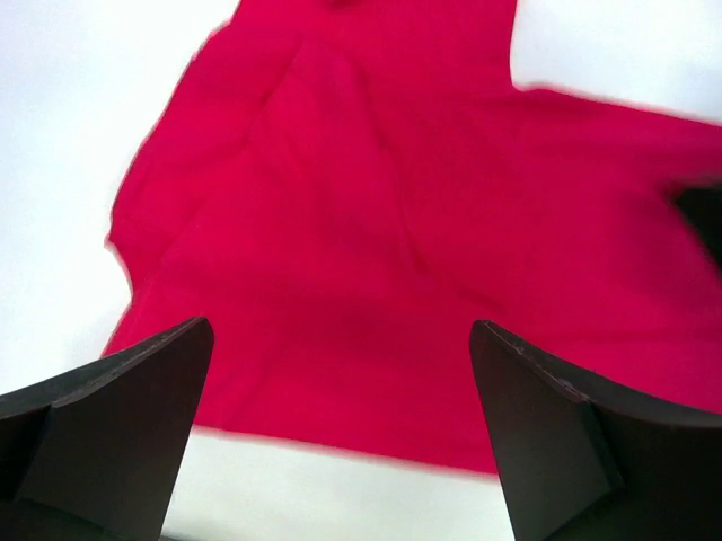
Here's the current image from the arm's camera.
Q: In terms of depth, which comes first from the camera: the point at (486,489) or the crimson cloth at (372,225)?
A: crimson cloth at (372,225)
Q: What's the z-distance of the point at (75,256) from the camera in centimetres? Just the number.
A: 32.4
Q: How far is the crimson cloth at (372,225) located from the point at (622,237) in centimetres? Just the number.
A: 18.9
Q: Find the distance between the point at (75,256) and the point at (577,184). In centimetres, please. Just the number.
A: 37.5
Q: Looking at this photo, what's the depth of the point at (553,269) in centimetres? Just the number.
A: 33.2
